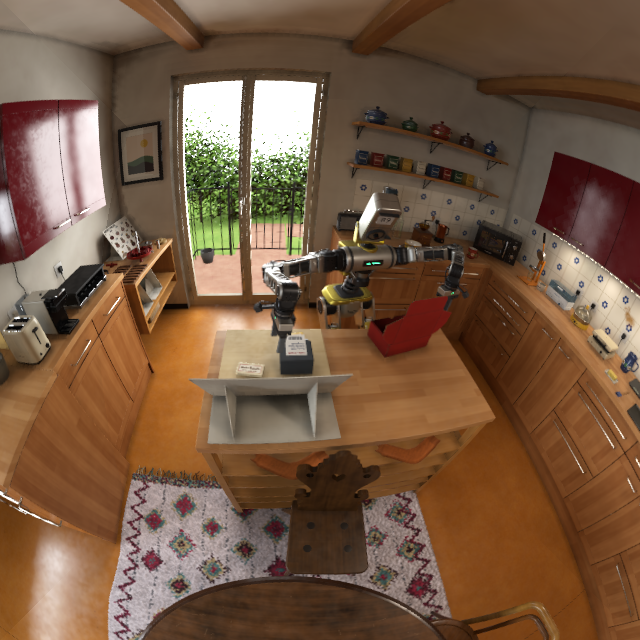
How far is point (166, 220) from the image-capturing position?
84.75 inches

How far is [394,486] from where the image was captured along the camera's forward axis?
50.06 inches

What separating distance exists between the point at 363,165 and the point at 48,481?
2705 mm

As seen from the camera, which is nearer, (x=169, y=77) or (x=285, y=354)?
(x=285, y=354)

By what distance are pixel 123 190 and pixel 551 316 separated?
3.638 meters

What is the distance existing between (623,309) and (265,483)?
264.8 cm

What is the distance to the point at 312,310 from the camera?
9.581 ft

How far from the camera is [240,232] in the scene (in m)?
2.410

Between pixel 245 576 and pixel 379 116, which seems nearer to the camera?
pixel 245 576

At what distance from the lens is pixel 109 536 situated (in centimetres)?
89.8

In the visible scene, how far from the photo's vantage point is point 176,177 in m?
2.002

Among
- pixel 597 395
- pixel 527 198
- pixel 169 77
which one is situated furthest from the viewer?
pixel 527 198

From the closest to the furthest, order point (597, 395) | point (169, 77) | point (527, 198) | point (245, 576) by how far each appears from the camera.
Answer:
point (245, 576) → point (597, 395) → point (169, 77) → point (527, 198)

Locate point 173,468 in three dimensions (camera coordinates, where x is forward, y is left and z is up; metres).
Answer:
(1.424, 0.916, -0.928)

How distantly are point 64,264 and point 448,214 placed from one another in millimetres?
3292

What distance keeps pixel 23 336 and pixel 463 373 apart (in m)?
1.943

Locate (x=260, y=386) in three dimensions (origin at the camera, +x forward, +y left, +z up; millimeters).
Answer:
(771, 169, -189)

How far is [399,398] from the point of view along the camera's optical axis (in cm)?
98.7

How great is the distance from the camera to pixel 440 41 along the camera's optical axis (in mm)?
1109

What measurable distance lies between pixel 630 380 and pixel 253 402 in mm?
2391

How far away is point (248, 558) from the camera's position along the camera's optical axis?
1065mm

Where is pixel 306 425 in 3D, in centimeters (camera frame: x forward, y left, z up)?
(86.4, 4.4, -34.0)

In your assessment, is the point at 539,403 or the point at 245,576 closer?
the point at 245,576
